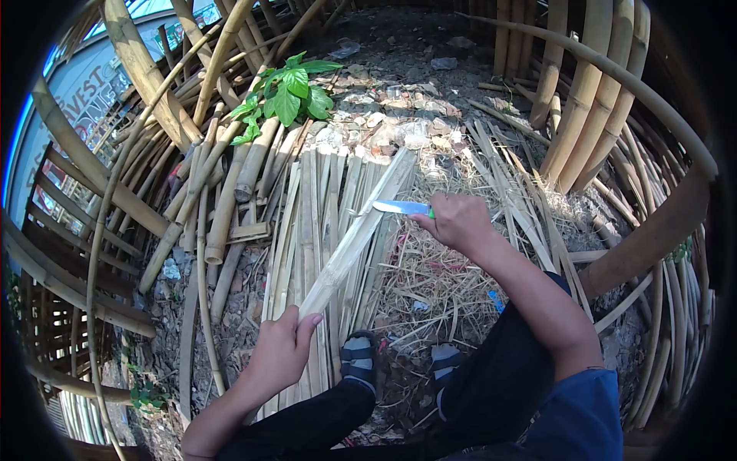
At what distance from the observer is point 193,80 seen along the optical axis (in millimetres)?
1021

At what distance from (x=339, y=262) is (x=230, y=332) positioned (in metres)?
0.688

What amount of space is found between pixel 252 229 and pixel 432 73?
136.9 centimetres

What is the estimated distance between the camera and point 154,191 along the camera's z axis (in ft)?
3.359

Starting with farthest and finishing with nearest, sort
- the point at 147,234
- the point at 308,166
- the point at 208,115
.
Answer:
the point at 208,115, the point at 147,234, the point at 308,166

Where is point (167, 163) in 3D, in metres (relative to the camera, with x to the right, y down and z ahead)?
(-1.245, -0.458, 1.049)

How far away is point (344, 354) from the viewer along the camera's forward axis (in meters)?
0.566

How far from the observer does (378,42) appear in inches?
60.65

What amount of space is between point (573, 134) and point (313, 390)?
3.627 feet

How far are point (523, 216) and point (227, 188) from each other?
1.055 meters

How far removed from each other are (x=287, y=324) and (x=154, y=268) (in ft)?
3.661

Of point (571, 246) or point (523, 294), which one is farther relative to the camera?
point (571, 246)

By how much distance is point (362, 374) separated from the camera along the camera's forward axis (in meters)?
0.530

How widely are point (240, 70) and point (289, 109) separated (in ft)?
3.718

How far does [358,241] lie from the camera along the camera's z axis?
318 millimetres

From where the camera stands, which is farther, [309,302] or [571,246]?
[571,246]

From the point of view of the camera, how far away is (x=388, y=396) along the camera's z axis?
1.865 feet

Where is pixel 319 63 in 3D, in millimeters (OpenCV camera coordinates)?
(-211, -805, 877)

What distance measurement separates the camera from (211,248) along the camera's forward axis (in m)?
0.661

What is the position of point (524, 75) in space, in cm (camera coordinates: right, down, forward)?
(104.6, -105.2, 100.9)

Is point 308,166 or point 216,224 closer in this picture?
point 216,224

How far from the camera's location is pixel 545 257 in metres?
0.528

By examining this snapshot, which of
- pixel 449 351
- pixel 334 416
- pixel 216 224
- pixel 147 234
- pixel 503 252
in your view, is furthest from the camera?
pixel 147 234
